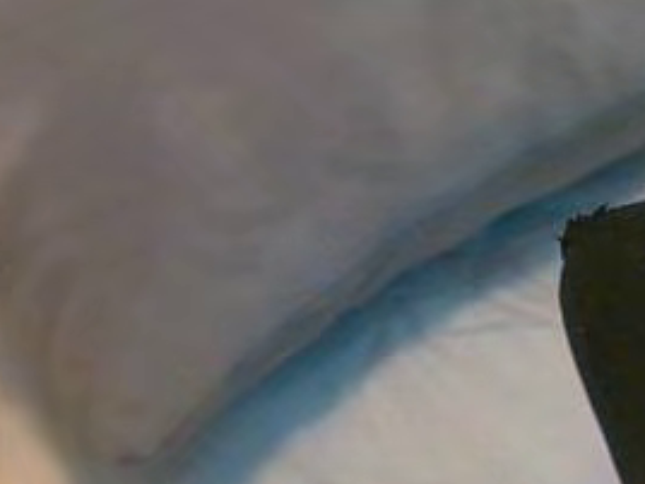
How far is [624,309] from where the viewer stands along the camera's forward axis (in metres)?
0.095

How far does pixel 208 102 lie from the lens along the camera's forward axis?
351mm

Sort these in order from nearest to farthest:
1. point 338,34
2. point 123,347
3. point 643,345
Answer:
point 643,345
point 123,347
point 338,34

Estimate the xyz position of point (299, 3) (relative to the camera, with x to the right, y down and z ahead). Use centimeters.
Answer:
(-0.9, -9.3, 38.1)

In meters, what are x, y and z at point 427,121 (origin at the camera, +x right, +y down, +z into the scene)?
(0.037, -0.043, 0.361)

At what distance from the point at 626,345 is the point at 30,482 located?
11.48 inches

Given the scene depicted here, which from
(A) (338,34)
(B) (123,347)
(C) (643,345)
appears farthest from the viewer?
(A) (338,34)

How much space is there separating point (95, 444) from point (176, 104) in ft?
0.405

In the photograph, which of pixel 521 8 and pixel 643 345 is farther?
pixel 521 8

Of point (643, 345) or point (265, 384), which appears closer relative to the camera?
point (643, 345)

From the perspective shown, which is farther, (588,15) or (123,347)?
(588,15)

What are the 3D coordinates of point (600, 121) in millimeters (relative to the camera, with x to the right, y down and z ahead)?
(107, -48, 402)

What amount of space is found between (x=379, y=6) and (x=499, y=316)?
140mm

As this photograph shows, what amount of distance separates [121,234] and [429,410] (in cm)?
14.2

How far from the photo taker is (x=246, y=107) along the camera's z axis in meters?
0.350

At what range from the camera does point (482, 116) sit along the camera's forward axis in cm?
37.1

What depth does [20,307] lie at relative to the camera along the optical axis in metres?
0.337

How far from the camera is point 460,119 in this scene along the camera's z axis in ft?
1.202

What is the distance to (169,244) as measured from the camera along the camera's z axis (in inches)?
12.70

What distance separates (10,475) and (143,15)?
181 mm

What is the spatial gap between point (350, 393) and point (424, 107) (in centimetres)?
11.5

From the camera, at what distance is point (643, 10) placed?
419 mm

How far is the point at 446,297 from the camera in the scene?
43.3 cm
